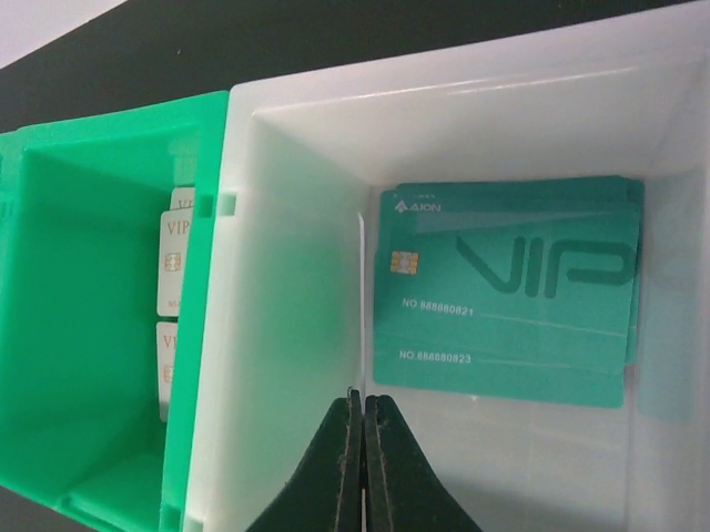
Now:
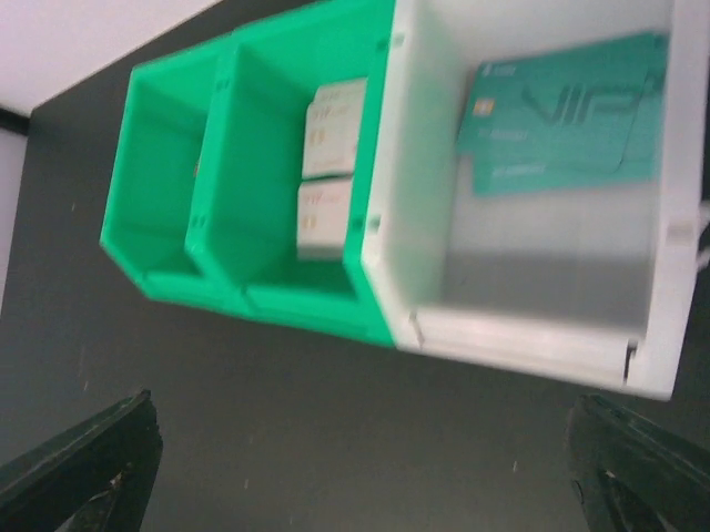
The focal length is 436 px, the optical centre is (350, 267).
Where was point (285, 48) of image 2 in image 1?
[99, 158]
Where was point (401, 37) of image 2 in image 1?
[231, 199]
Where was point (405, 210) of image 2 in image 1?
[256, 475]
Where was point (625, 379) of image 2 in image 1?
out of view
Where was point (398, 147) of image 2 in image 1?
[232, 396]
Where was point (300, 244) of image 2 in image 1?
[161, 399]
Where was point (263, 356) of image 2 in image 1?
out of view
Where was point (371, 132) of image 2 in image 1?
[190, 362]
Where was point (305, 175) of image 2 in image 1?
[160, 313]
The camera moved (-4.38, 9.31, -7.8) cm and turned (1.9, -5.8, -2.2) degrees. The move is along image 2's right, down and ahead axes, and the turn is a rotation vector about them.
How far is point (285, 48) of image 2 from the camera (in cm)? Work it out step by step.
Same point in image 1: (99, 158)
Lens distortion: small
Without the rotation = (99, 158) rotated by (-1.9, 5.8, 2.2) degrees = (160, 170)
Parallax in x = 160 - 285 = -125 px
Pixels from centre = 160 - 350 = -190 px
Depth = (focal length · move right - pixels from centre · move ahead) / parallax = (436 · (-4.38) - (-190) · (-7.8)) / (-125) = (-1909.68 - 1482) / (-125) = -3391.68 / (-125) = 27.1 cm
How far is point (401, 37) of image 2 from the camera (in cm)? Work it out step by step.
Same point in image 1: (231, 199)
Lens distortion: small
Without the rotation = (231, 199) rotated by (-1.9, 5.8, 2.2) degrees = (280, 211)
Parallax in y = 211 - 37 = 174 px
Pixels from centre = 211 - 267 = -56 px
Depth = (focal length · move down - pixels from centre · move ahead) / parallax = (436 · 9.31 - (-56) · (-7.8)) / 174 = (4059.16 - 436.8) / 174 = 3622.36 / 174 = 20.8 cm
